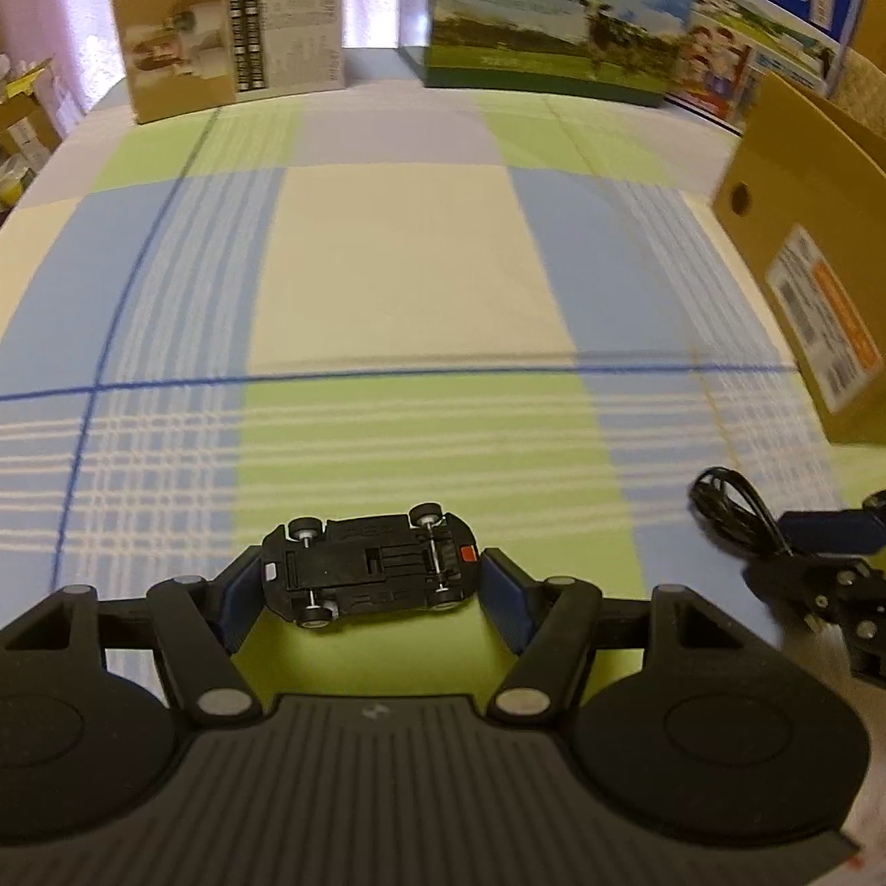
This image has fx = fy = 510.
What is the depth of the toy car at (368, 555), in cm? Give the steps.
Physical size ≈ 2.9 cm
Edge pixels: (364, 517), (374, 612)
Apparent size = √((374 - 364)² + (612 - 517)²) = 96 px
Depth = focal length · physical size / apparent size = 510 · 2.9 / 96 = 15.4 cm
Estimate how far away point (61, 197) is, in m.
0.288
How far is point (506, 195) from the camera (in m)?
0.287
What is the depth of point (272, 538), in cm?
14.8
